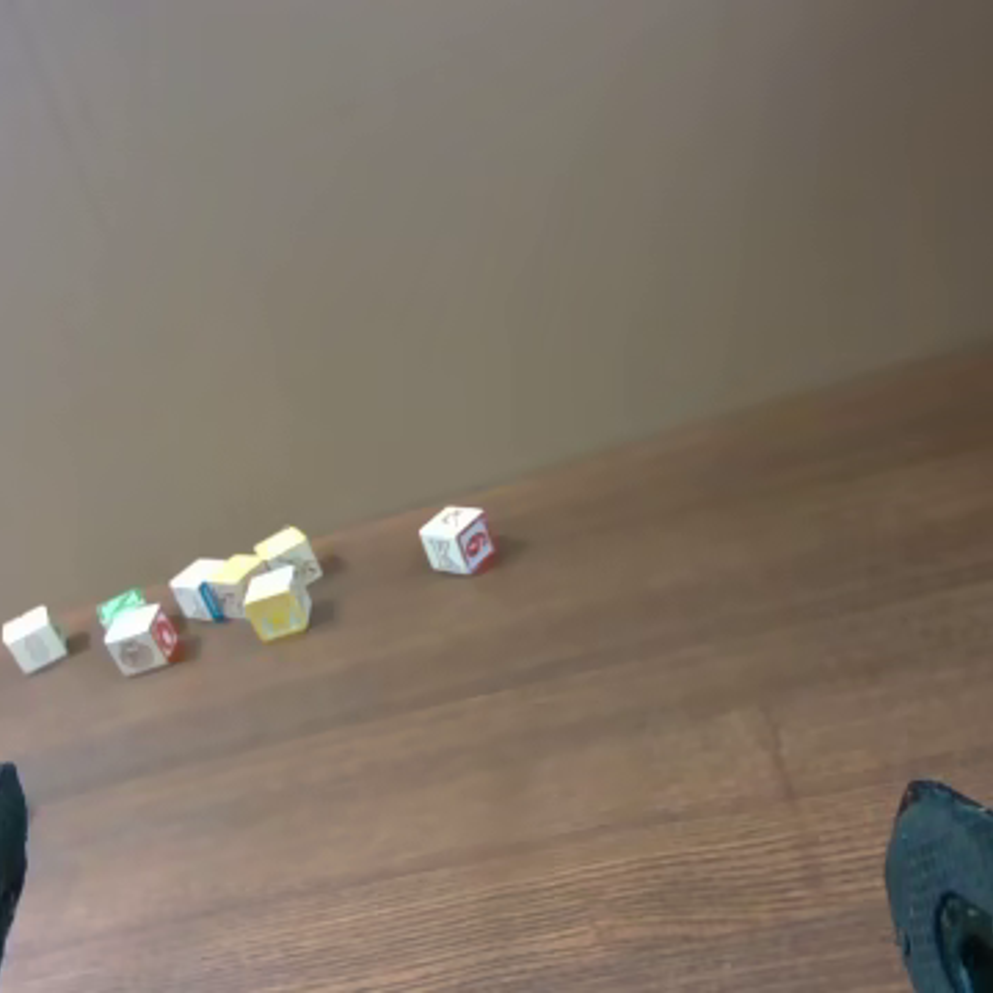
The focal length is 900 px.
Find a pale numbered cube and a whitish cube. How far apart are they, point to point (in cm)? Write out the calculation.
Pale numbered cube: pixel (139, 638), depth ≈ 54.6 cm
Whitish cube: pixel (285, 550), depth ≈ 58.1 cm
Difference across the image ≈ 9.8 cm
Depth difference = 58.1 − 54.6 = 3.5 cm
Straight-line distance = √(difference across the image² + depth difference²) = √(9.8² + 3.5²) = 10.4 cm
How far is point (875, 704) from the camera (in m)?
0.345
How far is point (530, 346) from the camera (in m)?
0.609
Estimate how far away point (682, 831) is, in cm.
32.1
